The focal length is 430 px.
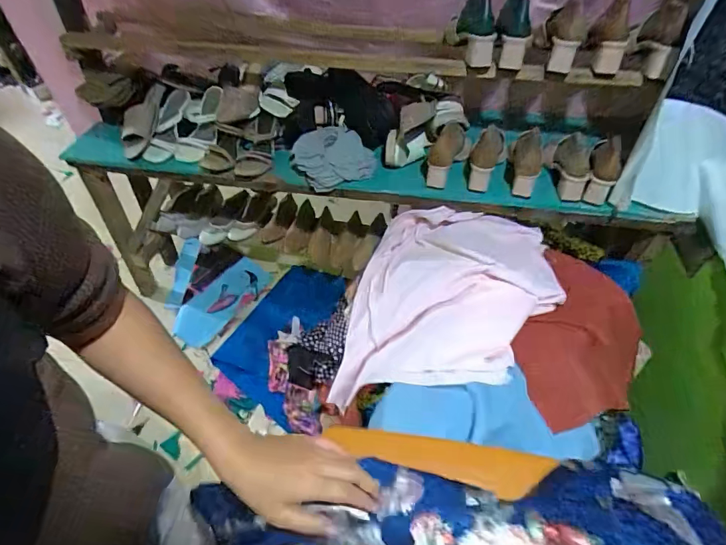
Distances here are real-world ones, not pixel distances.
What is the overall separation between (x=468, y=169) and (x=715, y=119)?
47.3 cm

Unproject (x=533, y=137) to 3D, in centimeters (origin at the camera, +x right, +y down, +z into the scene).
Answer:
(39.9, -31.4, 99.3)

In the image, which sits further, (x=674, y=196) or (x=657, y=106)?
(x=674, y=196)

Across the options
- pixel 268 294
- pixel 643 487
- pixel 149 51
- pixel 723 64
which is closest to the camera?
pixel 643 487

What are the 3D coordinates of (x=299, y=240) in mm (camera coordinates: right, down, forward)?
(-204, -103, 1357)

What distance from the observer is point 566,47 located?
31.28 inches

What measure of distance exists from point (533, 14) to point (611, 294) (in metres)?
0.727

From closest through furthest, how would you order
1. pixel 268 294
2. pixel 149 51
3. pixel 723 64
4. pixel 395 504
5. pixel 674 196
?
pixel 395 504, pixel 723 64, pixel 674 196, pixel 149 51, pixel 268 294

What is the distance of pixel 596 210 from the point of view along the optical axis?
956 millimetres

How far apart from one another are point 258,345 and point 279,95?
2.523 feet

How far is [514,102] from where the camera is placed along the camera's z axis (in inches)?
48.45

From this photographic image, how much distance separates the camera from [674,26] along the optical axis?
866mm

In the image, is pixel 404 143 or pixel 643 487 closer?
pixel 643 487

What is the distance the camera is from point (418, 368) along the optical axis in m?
0.773

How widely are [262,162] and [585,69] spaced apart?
0.748 metres

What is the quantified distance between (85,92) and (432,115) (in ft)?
2.894

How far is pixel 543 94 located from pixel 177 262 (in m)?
1.359

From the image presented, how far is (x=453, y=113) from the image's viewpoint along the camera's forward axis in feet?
3.453

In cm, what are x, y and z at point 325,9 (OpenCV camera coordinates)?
(-10.6, -73.3, 118.5)

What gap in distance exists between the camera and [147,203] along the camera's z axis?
53.60 inches

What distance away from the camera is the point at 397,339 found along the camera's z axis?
0.918 meters

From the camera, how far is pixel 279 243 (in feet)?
4.551
